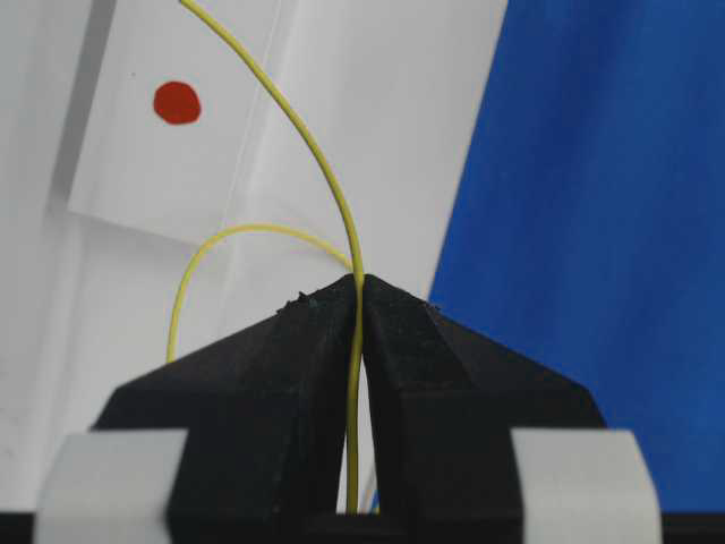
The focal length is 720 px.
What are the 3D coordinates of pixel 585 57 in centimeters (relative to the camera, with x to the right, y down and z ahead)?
(9.7, -8.7, 29.7)

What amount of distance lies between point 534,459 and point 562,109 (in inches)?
10.09

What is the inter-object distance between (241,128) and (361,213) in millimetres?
61

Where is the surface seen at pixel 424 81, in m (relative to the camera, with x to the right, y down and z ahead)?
(0.030, -0.075, 0.290)

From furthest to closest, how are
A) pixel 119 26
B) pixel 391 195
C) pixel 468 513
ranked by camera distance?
pixel 391 195 > pixel 119 26 > pixel 468 513

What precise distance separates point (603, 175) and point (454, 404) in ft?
0.83

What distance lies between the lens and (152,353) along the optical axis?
290 mm

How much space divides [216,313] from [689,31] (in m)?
0.23

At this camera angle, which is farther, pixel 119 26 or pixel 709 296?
pixel 709 296

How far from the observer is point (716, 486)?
0.33 metres

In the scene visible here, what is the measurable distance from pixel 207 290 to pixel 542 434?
230 millimetres

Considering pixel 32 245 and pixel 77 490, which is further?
pixel 32 245

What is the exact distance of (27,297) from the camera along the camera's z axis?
11.04 inches

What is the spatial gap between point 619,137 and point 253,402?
26.9cm

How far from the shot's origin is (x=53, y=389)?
0.29 metres

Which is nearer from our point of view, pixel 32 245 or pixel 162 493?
pixel 162 493

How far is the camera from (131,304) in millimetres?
286

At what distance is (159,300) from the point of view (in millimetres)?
287

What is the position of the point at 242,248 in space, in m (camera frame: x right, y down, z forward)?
(-0.043, -0.007, 0.290)

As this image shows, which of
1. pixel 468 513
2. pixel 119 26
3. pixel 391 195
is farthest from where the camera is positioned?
pixel 391 195

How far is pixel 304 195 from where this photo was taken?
29.0 cm

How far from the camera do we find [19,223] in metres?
0.28

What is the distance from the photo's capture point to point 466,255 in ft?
0.99
